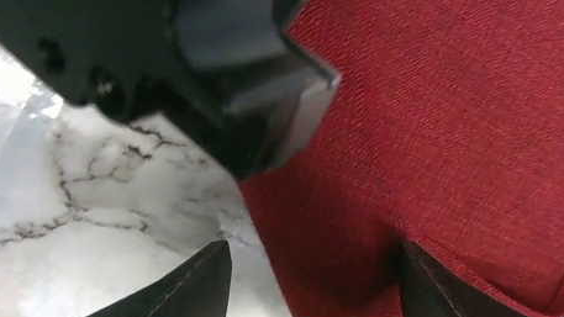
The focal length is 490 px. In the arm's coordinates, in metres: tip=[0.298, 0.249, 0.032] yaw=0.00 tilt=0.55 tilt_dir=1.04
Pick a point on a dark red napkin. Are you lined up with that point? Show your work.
Dark red napkin: pixel (522, 42)
Spot straight below the gripper: (306, 241)
Gap right in the image ≈ 0.077 m
Gap up in the image ≈ 0.058 m
Image right, in the arm's axes = (cos(yaw), sin(yaw)) = (cos(0.00), sin(0.00)) = (1.000, 0.000)
Image up, in the arm's axes = (-sin(yaw), cos(yaw)) = (0.000, 1.000)
Move = gap right * image right + gap up * image up = 0.077 * (1.000, 0.000) + 0.058 * (0.000, 1.000) = (0.077, 0.058) m
Goal = tip + move = (0.298, 0.249) + (0.077, 0.058) = (0.375, 0.307) m
Length of the move = sqrt(0.077^2 + 0.058^2) = 0.096 m
Lined up (within 0.02 m)? 0.096 >= 0.02, so no
